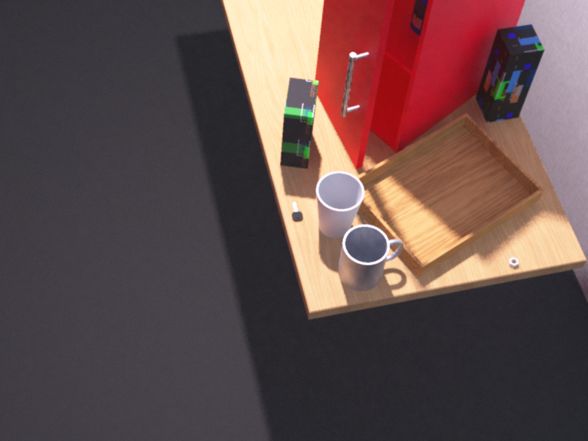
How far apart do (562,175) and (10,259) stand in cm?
150.7

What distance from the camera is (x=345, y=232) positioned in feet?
6.19

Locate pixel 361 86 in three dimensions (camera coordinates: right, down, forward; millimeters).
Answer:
(123, -245, 1822)

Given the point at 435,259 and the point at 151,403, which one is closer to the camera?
the point at 435,259

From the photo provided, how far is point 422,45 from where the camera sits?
175.0cm

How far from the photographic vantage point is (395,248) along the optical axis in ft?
6.17

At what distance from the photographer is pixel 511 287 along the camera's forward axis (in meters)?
2.71

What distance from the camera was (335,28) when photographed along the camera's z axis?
186.2 cm

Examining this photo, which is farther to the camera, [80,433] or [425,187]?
[80,433]

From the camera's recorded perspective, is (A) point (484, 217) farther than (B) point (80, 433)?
No

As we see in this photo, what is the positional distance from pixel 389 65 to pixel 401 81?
0.05 metres

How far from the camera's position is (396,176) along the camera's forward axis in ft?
6.50

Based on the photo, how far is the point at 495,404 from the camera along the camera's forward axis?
2521 mm

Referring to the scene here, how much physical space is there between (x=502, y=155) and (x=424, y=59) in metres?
0.31

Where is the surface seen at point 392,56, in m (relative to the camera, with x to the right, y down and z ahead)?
(0.181, -0.301, 1.840)

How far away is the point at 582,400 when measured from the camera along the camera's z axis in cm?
254.0

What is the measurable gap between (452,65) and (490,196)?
0.887 ft
